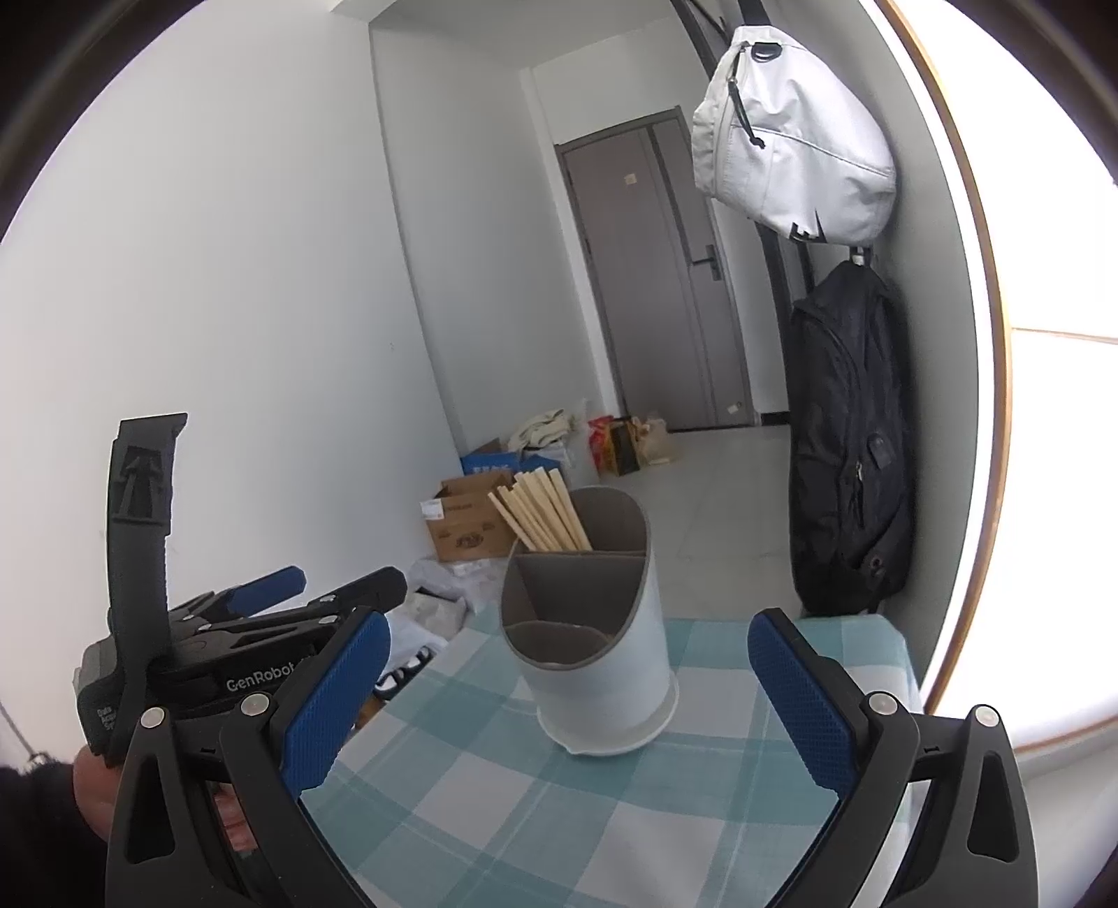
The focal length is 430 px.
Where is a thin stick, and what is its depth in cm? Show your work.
Position in the image: (495, 499)
Endpoints: (488, 493), (535, 551)
Apparent size = √((535 - 488)² + (551 - 493)²) = 75 px
Physical size ≈ 5.6 cm
Depth = focal length · physical size / apparent size = 430 · 5.6 / 75 = 32.1 cm
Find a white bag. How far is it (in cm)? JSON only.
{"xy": [797, 156], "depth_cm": 29.3}
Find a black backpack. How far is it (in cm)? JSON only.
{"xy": [847, 379], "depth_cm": 37.9}
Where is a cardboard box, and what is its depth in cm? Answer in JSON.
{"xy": [467, 528], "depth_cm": 128.1}
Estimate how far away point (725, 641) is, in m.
0.369
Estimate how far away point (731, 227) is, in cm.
199.3
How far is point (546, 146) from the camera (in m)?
2.145
